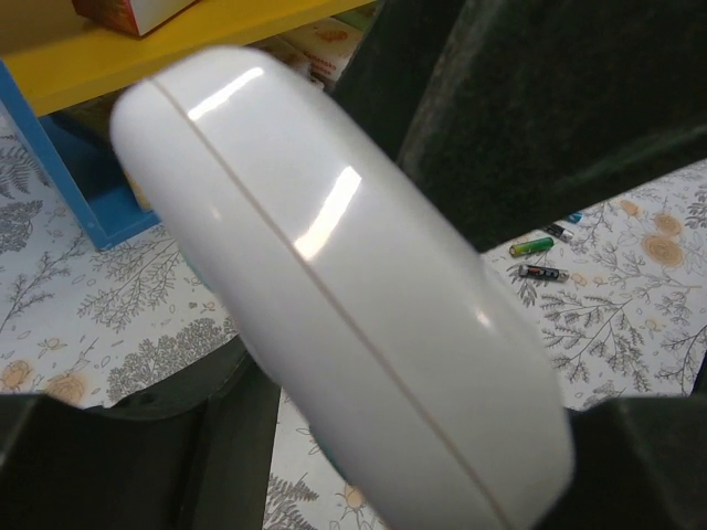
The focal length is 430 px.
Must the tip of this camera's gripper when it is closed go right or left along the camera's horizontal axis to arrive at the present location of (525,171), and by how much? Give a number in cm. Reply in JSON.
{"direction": "right", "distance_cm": 1.8}

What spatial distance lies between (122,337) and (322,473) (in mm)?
179

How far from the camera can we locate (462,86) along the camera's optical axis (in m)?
0.038

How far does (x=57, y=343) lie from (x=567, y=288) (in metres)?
0.419

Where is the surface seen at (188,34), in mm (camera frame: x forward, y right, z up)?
(309, -113, 169)

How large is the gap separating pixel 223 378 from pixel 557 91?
2.82 inches

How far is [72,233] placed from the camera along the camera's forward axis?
376 mm

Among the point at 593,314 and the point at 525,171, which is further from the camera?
the point at 593,314

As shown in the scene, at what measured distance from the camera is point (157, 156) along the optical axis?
0.156 ft

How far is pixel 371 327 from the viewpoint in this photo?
39mm

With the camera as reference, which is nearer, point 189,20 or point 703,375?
point 189,20

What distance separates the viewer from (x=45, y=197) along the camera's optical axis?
1.297ft

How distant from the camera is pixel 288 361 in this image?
42mm

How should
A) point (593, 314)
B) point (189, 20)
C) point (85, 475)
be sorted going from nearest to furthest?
point (85, 475)
point (189, 20)
point (593, 314)

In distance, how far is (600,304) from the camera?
0.378 m

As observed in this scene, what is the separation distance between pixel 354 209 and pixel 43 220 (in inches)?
17.13

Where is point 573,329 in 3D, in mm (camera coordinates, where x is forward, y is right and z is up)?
(362, 192, -51)

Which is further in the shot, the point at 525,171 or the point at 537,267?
the point at 537,267

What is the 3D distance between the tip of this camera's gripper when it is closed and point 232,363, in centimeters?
6.2

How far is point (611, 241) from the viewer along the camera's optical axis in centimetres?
42.3

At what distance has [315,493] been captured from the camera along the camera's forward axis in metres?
0.275

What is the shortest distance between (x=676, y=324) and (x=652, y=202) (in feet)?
0.504

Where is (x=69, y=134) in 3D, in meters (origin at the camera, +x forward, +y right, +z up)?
(0.415, -0.267, 0.131)

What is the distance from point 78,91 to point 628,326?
45.2 cm

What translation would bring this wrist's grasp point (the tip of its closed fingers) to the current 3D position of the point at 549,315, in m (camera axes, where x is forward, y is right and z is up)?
(0.219, 0.176, -0.021)

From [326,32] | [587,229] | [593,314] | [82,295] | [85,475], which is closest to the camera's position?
[85,475]

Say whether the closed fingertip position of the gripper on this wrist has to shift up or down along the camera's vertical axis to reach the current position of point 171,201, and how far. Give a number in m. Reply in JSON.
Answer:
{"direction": "up", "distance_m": 0.025}
